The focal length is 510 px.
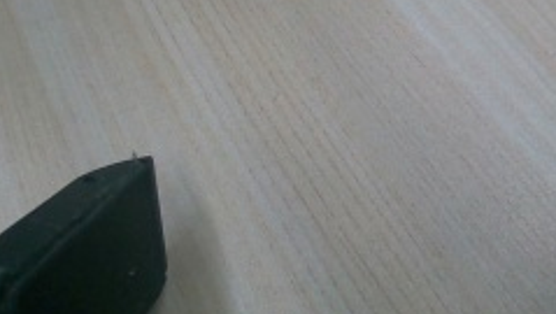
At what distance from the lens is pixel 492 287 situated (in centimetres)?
9.2

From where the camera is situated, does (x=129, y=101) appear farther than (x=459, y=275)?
Yes

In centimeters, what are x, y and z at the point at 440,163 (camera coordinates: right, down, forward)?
(3.4, 0.2, 10.3)

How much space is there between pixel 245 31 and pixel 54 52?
4.6 centimetres

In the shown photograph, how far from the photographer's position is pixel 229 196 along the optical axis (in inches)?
4.25

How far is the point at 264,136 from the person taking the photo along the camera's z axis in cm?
11.2

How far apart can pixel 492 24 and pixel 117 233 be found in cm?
9.4

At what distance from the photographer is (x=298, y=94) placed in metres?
0.12

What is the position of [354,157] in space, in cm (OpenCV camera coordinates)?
(1.7, 0.0, 10.7)

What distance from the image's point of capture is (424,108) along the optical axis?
10.9 centimetres

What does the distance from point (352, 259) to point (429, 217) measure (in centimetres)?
1.8

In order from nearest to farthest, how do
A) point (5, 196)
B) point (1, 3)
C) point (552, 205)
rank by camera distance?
point (552, 205)
point (5, 196)
point (1, 3)

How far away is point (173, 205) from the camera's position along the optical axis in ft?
0.36

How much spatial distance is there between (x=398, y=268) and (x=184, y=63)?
0.07 metres

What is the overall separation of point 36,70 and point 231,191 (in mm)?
59

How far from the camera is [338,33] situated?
121 mm

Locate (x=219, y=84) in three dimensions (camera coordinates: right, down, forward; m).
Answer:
(-0.013, -0.017, 0.120)

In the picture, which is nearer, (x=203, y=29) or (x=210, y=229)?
(x=210, y=229)

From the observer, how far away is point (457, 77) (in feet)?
0.36

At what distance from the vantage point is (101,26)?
0.13m

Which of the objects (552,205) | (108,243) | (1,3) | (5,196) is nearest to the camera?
(108,243)

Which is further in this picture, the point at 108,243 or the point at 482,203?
the point at 482,203
